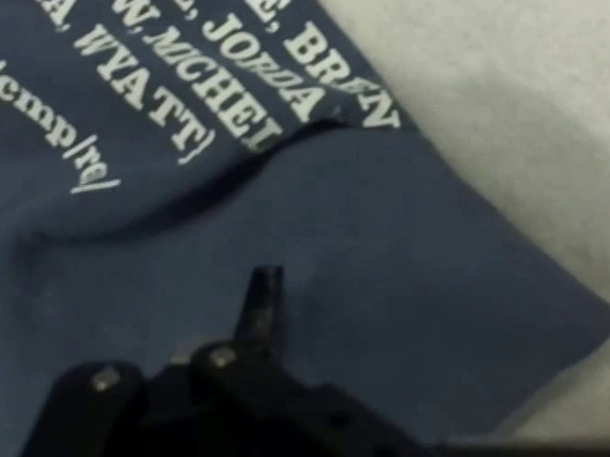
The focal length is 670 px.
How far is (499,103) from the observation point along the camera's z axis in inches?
6.98

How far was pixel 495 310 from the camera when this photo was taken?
0.174 m

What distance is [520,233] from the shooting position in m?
0.179

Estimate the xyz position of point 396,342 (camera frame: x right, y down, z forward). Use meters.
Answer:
(0.024, 0.030, 0.179)

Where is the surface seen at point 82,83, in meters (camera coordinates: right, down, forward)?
(-0.066, -0.043, 0.200)

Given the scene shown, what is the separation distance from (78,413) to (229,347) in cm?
2.7

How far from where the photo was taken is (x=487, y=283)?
17.4 cm

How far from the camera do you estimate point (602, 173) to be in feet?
0.567

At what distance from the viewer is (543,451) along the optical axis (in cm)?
9.4

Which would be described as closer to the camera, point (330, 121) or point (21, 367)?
point (330, 121)

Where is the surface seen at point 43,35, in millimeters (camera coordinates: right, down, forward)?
(-79, -59, 205)

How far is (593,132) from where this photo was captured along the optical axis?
0.173 meters

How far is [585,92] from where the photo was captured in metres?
0.172

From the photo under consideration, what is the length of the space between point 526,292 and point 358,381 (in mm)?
50

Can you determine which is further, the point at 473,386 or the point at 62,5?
the point at 62,5

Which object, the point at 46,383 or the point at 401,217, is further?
the point at 46,383

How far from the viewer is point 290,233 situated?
0.184 metres

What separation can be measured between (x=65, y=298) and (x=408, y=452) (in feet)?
0.473

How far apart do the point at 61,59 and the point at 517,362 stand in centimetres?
15.7

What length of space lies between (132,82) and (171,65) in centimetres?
1.3

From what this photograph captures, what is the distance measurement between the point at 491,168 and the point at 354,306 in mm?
52
